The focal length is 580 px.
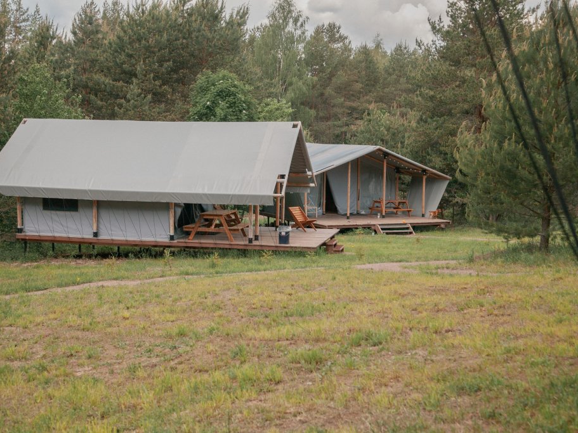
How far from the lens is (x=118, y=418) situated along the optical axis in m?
4.83

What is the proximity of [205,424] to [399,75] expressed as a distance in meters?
50.2

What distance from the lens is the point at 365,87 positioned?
166ft

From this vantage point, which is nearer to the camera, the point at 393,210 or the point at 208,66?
the point at 393,210

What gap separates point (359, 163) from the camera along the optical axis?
26109 millimetres

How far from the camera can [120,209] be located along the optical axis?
1636 centimetres

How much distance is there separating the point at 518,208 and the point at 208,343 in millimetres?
9057

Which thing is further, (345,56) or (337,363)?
(345,56)

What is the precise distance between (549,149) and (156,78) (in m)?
24.9

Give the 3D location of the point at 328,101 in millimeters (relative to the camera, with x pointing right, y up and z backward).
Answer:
(3461, 10007, -50566)

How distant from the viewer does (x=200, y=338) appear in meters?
7.01

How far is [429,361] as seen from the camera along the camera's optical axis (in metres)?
5.58

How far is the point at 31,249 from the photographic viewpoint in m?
17.4

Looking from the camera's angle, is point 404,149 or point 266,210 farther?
point 404,149

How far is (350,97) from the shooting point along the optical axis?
50.1 metres

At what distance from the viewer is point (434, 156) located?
2821 cm

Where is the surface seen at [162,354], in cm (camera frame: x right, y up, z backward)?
(-142, -154, -649)

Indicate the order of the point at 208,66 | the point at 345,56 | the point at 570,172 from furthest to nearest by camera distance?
the point at 345,56 → the point at 208,66 → the point at 570,172

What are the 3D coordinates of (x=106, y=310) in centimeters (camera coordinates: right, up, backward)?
(-276, -142, -878)

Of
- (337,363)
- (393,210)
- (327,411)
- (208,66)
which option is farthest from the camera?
(208,66)

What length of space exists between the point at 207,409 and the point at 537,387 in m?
2.66

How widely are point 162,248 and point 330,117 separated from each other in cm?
3591

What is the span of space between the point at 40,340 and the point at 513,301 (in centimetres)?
617
